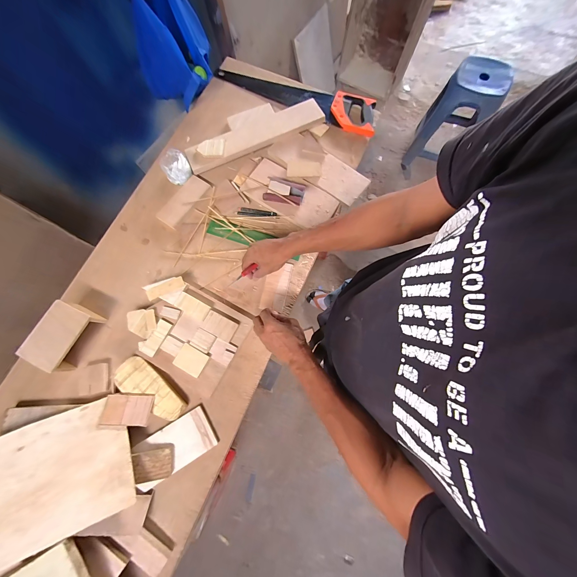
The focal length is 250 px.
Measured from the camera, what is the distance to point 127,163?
36.16 inches

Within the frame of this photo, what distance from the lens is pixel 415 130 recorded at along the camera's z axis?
5.600ft

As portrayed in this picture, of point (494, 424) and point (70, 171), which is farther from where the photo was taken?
point (70, 171)

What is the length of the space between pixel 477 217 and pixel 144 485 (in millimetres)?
704

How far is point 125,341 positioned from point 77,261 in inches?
16.94

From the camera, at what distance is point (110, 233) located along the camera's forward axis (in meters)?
0.64

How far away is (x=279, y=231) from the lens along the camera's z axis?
0.65 meters

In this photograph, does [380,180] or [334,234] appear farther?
[380,180]

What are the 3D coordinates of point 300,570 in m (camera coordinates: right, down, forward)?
(0.052, 1.232, 1.085)

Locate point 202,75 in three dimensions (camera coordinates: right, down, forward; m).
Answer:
(-0.244, -0.605, 0.706)

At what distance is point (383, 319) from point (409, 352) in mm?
52

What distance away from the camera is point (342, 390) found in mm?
408

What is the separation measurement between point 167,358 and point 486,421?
563 millimetres

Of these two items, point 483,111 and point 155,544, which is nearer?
point 155,544

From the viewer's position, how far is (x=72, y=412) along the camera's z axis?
0.51 metres

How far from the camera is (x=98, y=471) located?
473mm

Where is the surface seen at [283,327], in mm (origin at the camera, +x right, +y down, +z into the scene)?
(-10, 78, 491)

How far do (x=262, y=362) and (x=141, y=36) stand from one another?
2.992 feet

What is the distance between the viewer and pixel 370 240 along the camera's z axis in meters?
0.43

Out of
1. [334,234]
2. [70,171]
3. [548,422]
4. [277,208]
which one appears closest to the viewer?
[548,422]

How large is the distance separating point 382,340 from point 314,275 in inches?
46.34

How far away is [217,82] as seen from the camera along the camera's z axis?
759 millimetres

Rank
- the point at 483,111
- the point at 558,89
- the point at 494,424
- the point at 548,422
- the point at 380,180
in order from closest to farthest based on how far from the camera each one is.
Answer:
the point at 548,422 → the point at 494,424 → the point at 558,89 → the point at 483,111 → the point at 380,180
